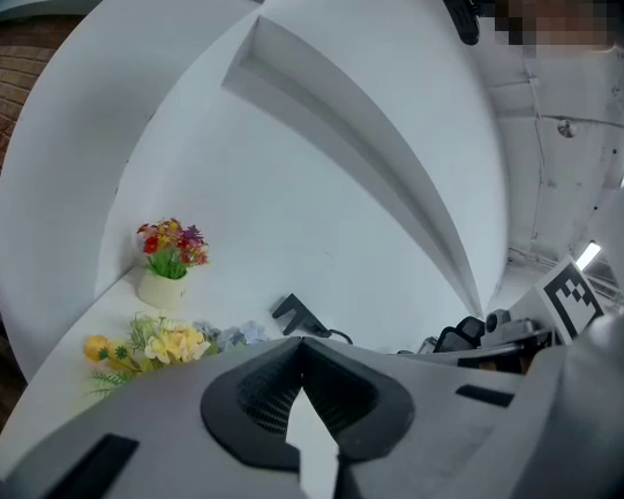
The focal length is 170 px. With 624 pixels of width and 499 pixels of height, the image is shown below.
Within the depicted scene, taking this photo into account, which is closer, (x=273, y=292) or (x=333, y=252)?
(x=273, y=292)

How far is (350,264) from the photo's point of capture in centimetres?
70.6

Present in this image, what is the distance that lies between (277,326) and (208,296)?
23.3cm

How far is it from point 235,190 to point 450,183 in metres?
0.892

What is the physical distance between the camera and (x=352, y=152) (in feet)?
1.927

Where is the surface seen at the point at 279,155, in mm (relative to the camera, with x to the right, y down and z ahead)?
(-94, -283, 478)

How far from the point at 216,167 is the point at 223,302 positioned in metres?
0.390

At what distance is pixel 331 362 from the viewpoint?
8.4 centimetres

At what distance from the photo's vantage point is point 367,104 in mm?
416

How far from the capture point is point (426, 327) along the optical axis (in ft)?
4.443

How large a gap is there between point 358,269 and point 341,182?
361 mm

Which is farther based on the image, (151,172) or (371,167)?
(371,167)

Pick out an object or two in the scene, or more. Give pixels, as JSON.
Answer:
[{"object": "table", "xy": [53, 406]}]

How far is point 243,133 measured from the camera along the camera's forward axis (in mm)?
417

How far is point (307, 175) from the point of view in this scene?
0.535m

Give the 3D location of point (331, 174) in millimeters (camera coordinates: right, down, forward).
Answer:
(69, -257, 571)

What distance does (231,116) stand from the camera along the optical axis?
1.272 feet

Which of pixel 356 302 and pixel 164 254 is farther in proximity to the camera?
pixel 356 302
